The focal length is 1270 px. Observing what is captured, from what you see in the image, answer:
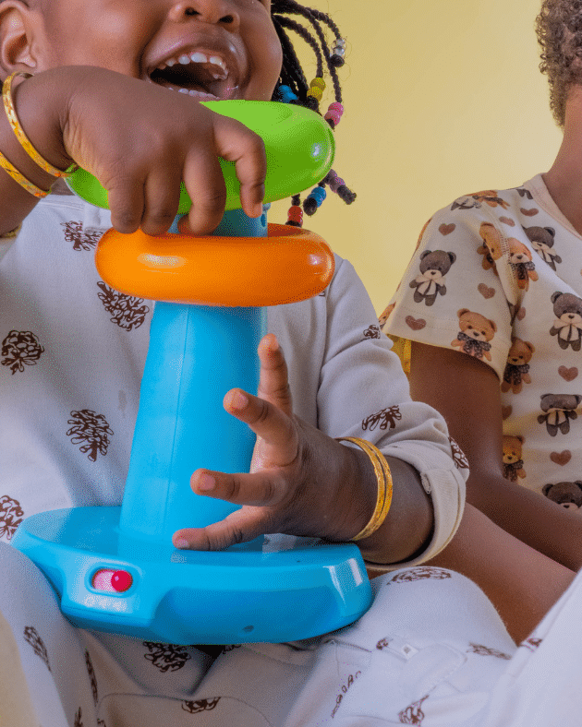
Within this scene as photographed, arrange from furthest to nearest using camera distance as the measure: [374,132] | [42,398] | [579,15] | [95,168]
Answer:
[374,132]
[579,15]
[42,398]
[95,168]

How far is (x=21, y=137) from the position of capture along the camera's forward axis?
0.52 m

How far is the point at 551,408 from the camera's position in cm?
90

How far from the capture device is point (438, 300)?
89 cm

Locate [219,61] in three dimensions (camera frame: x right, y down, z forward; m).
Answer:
(-0.04, -0.16, 0.68)

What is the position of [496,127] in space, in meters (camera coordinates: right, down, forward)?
(0.27, -0.31, 1.65)

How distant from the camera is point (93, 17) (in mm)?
697

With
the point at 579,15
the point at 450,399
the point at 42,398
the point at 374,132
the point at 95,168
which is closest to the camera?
the point at 95,168

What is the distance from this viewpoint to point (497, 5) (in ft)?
5.45

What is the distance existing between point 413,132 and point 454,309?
748mm

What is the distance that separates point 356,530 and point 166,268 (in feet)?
0.49

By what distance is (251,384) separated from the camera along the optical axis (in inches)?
22.4

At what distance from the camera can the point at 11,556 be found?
506 millimetres

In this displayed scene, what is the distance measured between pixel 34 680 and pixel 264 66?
402mm

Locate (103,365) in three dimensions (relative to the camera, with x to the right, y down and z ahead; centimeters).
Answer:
(-9, 0, 65)

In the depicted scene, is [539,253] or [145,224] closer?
[145,224]

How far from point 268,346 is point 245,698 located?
0.53 ft

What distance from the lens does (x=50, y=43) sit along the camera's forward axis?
74 cm

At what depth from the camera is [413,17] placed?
160cm

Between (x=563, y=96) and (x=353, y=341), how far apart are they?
0.48m

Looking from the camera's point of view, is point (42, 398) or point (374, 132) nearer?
point (42, 398)

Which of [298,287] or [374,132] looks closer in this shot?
[298,287]

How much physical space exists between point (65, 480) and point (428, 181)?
3.47 ft
